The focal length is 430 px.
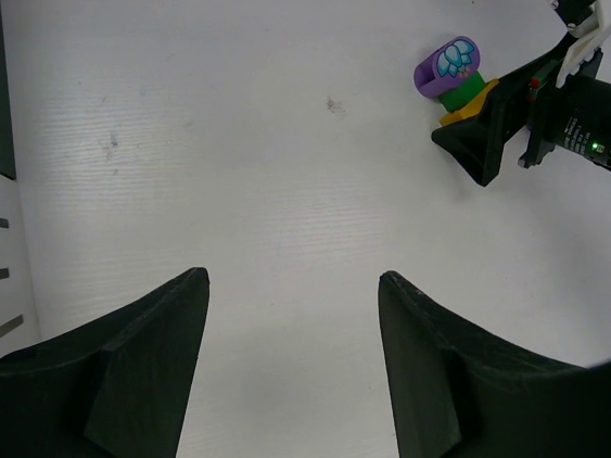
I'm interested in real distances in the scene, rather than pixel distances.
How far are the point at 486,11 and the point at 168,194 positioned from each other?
0.39 meters

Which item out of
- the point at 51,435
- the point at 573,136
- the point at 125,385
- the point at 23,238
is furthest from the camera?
the point at 573,136

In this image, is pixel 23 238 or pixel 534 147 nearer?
pixel 23 238

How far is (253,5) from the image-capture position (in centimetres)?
37.0

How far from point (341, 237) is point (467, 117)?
0.547ft

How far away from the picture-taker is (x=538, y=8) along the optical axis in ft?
1.61

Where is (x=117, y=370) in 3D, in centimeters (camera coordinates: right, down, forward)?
(-3.6, 2.7, 8.0)

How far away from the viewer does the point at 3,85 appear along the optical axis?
0.966ft

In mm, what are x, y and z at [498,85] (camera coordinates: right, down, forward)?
(147, -109, 319)

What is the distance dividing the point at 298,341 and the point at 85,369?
12.39 inches

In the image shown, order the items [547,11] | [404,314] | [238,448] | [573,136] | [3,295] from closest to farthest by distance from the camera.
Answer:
[404,314]
[3,295]
[573,136]
[238,448]
[547,11]

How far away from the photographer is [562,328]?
483 mm

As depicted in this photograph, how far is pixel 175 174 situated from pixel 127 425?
279 mm

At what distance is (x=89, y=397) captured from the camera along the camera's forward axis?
70 mm

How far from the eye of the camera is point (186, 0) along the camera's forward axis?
1.149ft

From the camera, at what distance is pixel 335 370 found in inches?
15.12

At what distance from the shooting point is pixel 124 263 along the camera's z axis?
1.071ft

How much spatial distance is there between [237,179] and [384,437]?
0.909 feet

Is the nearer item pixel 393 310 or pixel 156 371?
pixel 156 371

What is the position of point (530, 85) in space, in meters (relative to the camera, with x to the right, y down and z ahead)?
(0.168, -0.108, 0.315)

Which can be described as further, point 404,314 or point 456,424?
point 404,314

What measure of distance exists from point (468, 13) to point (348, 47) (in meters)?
0.16

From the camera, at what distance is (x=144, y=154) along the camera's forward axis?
335mm
